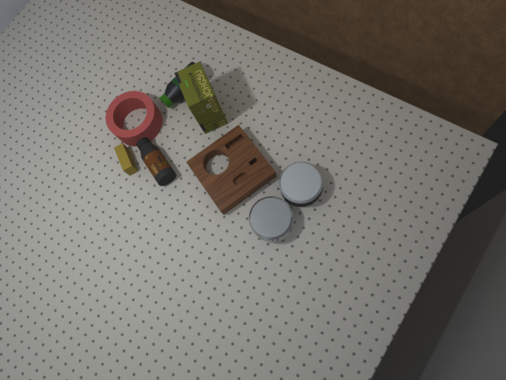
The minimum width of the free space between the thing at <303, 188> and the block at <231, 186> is 12mm.
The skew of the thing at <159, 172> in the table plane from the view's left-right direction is 55 degrees.
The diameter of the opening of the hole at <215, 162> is 54mm.
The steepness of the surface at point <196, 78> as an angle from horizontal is 0 degrees.
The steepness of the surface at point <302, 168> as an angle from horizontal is 0 degrees.
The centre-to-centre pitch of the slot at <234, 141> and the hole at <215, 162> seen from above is 57mm.
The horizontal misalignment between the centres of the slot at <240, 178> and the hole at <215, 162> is 63mm.
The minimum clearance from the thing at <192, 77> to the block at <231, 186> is 31mm.
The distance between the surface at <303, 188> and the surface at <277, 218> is 76mm.
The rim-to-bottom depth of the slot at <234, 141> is 13mm.
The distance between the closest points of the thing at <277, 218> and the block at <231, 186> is 28mm.
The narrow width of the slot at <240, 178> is 17mm.
